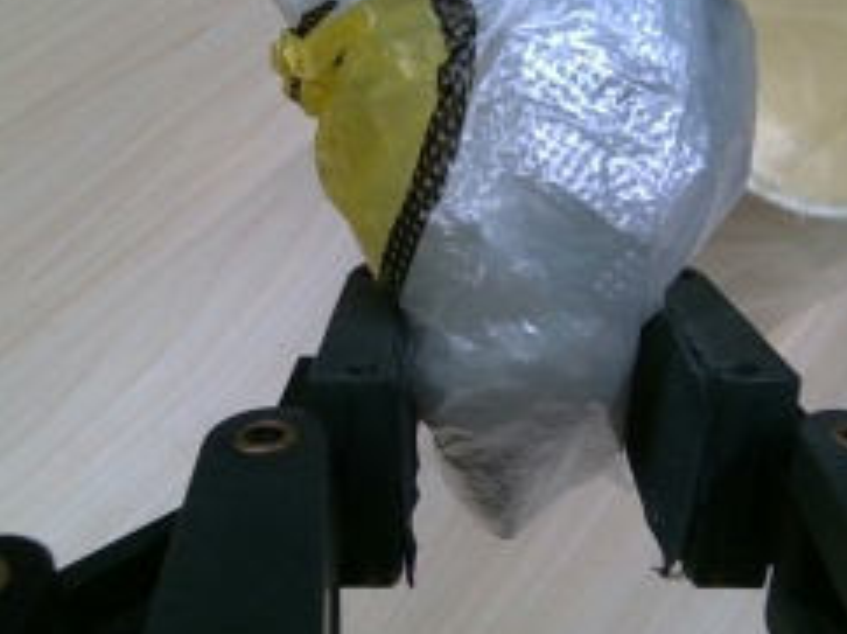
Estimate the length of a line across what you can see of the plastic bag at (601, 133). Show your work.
Actual size ≈ 5.3 cm
Edges: (357, 236), (754, 69)
Apparent size = √((754 − 357)² + (236 − 69)²) = 431 px
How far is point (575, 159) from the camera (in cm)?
8.3
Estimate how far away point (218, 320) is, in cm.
30.5
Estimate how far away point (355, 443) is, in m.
0.077
